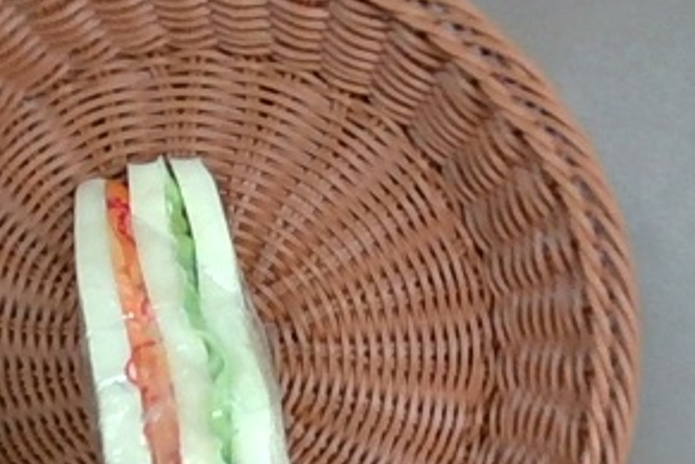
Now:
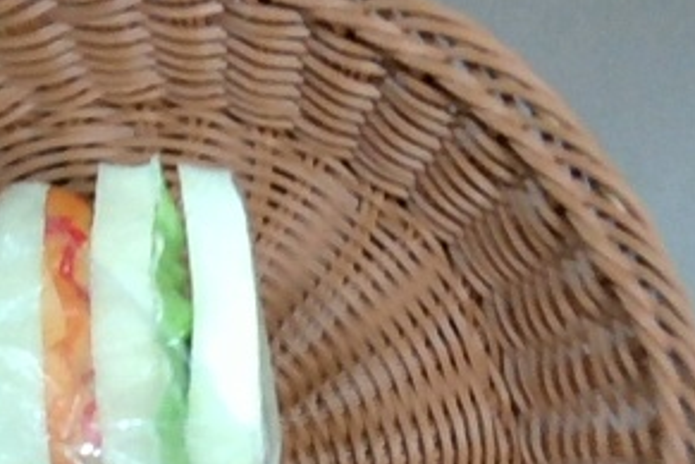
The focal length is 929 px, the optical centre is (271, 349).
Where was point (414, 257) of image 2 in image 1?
[380, 140]
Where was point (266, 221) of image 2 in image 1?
[260, 128]
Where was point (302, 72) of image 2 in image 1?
[267, 7]
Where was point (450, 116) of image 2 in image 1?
[383, 23]
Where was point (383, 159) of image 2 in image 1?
[343, 66]
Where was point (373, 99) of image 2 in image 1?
[324, 19]
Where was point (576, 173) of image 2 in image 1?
[484, 51]
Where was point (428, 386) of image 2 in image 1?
[404, 240]
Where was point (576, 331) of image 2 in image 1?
[508, 177]
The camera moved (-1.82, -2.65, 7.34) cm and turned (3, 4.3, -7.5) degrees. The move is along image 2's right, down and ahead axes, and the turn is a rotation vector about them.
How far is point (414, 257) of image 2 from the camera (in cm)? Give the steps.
Same point in image 1: (380, 140)
Lens distortion: small
Corrected for the turn = (380, 140) rotated by (-3, -4.3, 7.5) degrees = (332, 203)
Shift in x = 332 - 414 = -82 px
Pixels from centre = 332 - 271 = 61 px
Depth = (focal length * move right - pixels from centre * move ahead) / shift = (929 * (-1.82) - 61 * 7.34) / (-82) = (-1690.78 - 447.74) / (-82) = -2138.52 / (-82) = 26.1 cm
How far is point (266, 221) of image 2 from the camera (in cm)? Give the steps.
Same point in image 1: (260, 128)
Lens distortion: small
Corrected for the turn = (260, 128) rotated by (-3, -4.3, 7.5) degrees = (216, 174)
Shift in x = 216 - 266 = -50 px
Pixels from centre = 216 - 271 = -55 px
Depth = (focal length * move right - pixels from centre * move ahead) / shift = (929 * (-1.82) - (-55) * 7.34) / (-50) = (-1690.78 - (-403.7)) / (-50) = -1287.08 / (-50) = 25.7 cm
